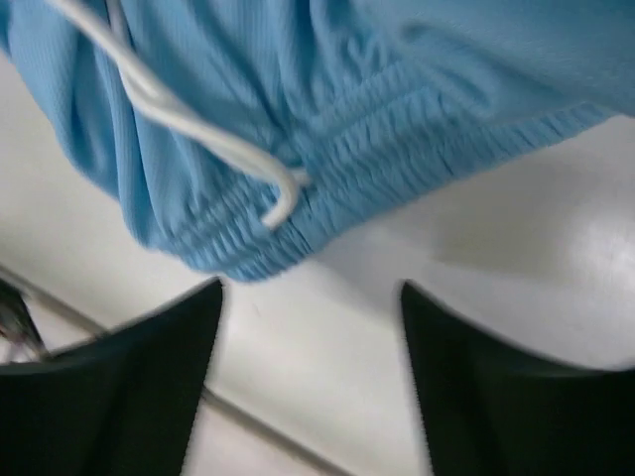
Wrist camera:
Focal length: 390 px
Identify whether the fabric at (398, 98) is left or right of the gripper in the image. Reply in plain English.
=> For alignment with the fabric at (398, 98), the direction of travel is right.
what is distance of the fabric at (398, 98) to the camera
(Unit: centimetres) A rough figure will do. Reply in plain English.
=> The fabric at (398, 98) lies at roughly 11 centimeters from the camera.
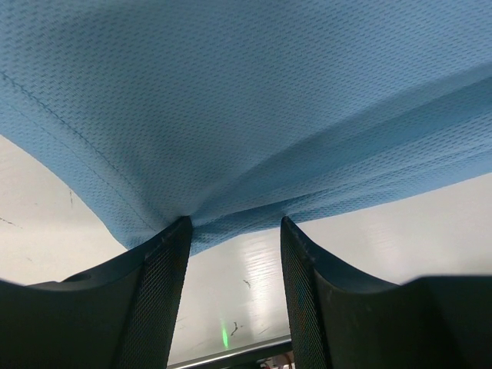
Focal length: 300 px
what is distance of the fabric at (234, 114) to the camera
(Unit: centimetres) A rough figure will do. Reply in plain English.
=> The fabric at (234, 114) lies at roughly 11 centimeters from the camera.
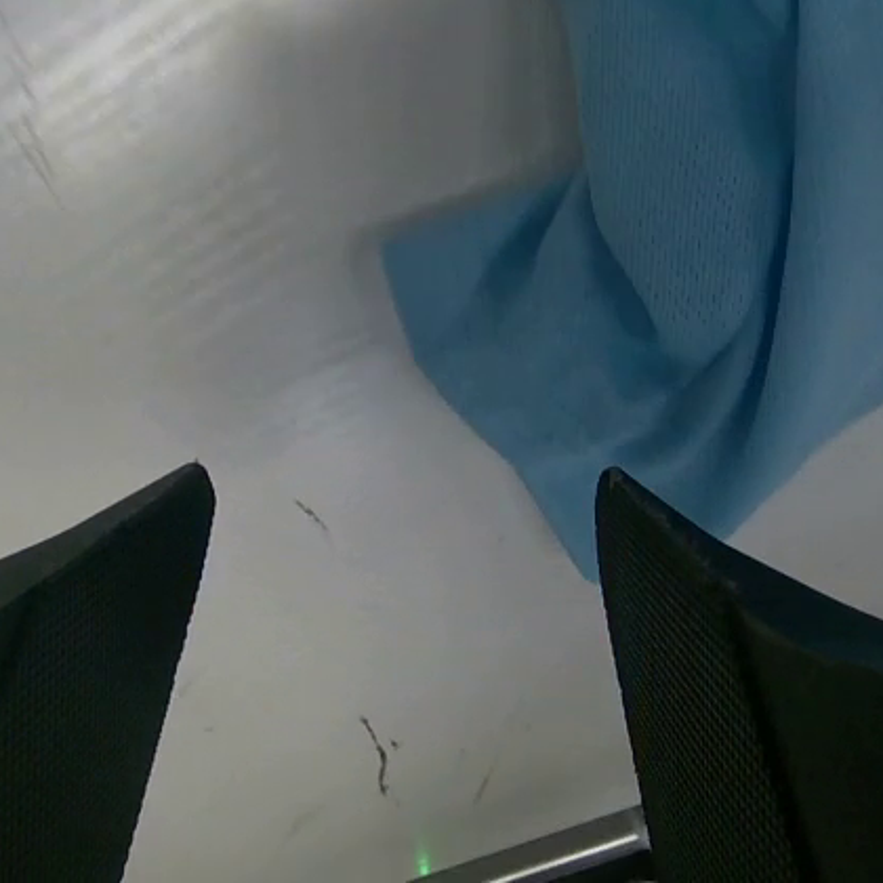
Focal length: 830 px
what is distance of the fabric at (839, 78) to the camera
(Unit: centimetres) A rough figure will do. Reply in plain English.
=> The fabric at (839, 78) lies at roughly 15 centimeters from the camera.
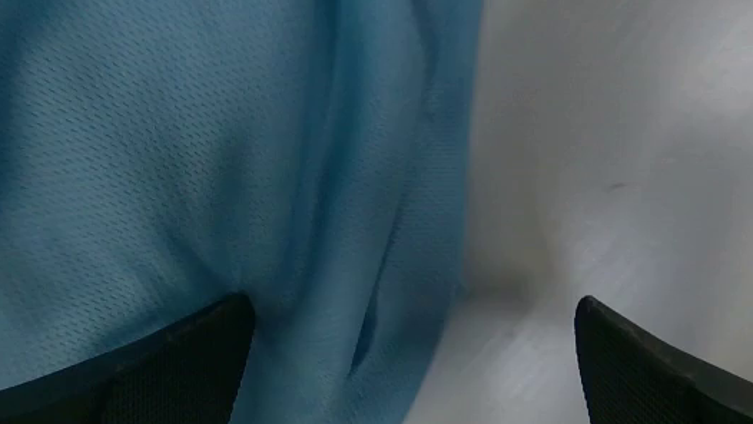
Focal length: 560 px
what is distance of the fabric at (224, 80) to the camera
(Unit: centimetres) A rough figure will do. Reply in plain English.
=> The fabric at (224, 80) lies at roughly 12 centimeters from the camera.
